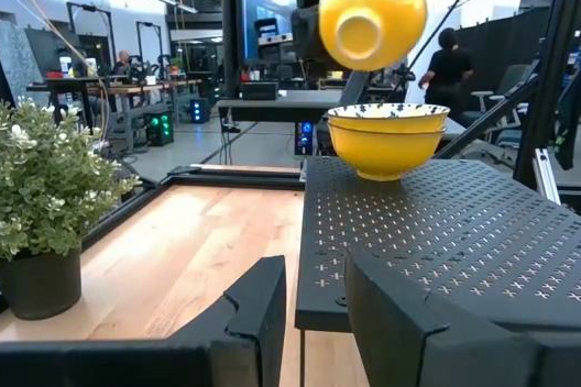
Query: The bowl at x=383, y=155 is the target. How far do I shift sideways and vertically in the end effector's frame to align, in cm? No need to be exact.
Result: To line the gripper up with the bowl at x=383, y=155 in its own frame, it should move 10 centimetres to the right and 3 centimetres down.
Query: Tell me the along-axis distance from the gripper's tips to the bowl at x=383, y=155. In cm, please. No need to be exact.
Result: 26 centimetres in the pointing direction.
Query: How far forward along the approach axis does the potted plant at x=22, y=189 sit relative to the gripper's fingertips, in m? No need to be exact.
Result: 0.18 metres from the fingertips.
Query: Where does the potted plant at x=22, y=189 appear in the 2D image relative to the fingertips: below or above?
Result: In the 2D image, the potted plant at x=22, y=189 is above the fingertips.
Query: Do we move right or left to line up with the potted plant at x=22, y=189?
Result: Pretty sure it's left.
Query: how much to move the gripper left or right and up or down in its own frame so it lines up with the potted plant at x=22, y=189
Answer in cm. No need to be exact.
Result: You'd move 22 centimetres to the left and 4 centimetres down.
